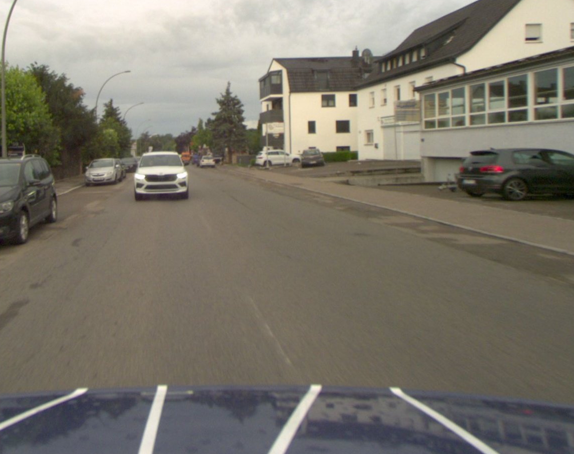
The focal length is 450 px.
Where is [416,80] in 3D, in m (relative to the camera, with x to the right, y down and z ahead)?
(8.90, -10.82, 35.73)

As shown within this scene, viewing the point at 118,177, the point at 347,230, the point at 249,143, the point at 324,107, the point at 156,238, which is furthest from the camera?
the point at 249,143

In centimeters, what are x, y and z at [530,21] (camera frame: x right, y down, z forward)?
(1458, -1304, 3197)

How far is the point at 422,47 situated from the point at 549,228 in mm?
29048

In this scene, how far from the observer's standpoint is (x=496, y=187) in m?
14.5

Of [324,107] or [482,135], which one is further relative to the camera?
[324,107]

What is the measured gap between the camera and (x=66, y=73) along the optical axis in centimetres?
2632

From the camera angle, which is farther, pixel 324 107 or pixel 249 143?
pixel 249 143

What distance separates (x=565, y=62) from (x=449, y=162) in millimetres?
7725

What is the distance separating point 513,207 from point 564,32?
2416 centimetres

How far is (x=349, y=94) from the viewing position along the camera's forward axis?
1998 inches

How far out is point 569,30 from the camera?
1290 inches

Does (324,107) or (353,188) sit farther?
(324,107)

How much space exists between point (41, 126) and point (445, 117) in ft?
65.5

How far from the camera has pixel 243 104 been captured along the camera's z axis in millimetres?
68583

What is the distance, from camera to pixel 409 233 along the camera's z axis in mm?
10821

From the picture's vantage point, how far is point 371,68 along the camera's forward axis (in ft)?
169

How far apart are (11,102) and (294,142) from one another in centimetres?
3400

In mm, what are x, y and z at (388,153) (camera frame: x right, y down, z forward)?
(7823, -6235, 40853)

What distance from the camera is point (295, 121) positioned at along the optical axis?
163ft

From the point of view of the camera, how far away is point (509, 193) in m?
14.5

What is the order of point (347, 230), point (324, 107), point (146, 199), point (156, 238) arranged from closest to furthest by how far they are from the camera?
1. point (156, 238)
2. point (347, 230)
3. point (146, 199)
4. point (324, 107)

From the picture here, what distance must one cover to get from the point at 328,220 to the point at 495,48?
2513cm
